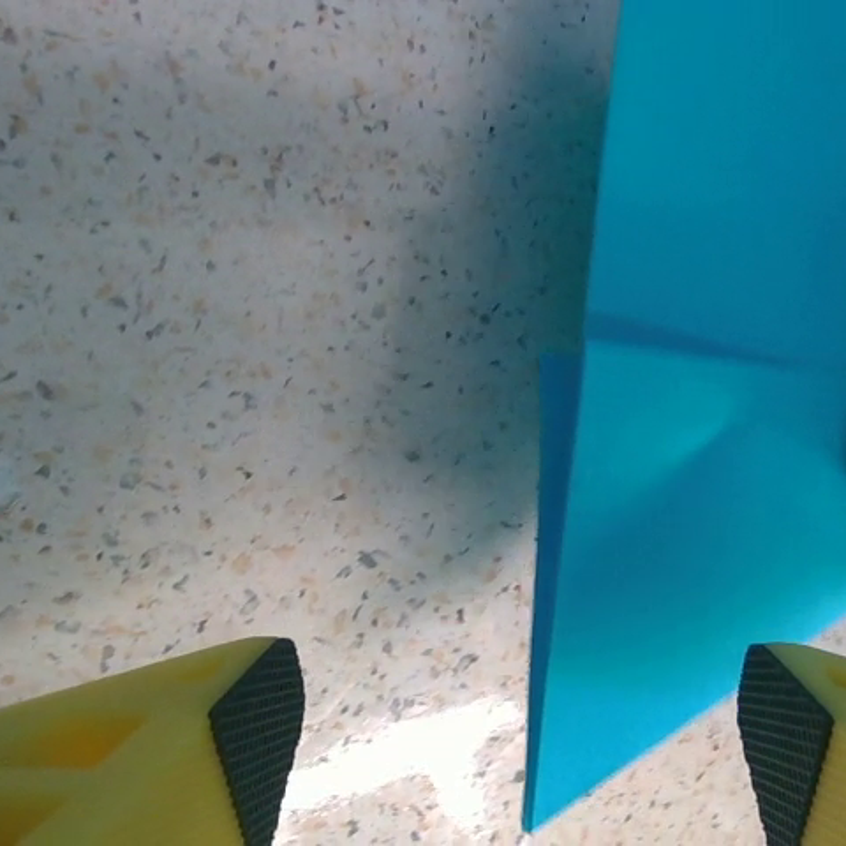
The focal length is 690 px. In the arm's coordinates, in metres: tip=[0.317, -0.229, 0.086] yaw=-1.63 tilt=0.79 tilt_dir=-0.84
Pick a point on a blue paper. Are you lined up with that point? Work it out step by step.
Blue paper: at (834, 237)
Going straight down, the gripper lands at: (332, 589)
Gap right in the picture ≈ 0.066 m
Gap up in the picture ≈ 0.071 m
Picture right, in the arm's axes = (cos(yaw), sin(yaw)) = (cos(-1.63), sin(-1.63)) = (-0.059, -0.998)
Picture up, in the arm's axes = (-sin(yaw), cos(yaw)) = (0.998, -0.059)
Move = gap right × picture right + gap up × picture up = 0.066 × (-0.059, -0.998) + 0.071 × (0.998, -0.059) = (0.067, -0.070) m
Target = tip + move = (0.317, -0.229) + (0.067, -0.070) = (0.384, -0.299) m
Length of the move = √(0.067² + (-0.070)²) = 0.097 m
Lined up (within 0.02 m)? 0.097 ≥ 0.02, so no
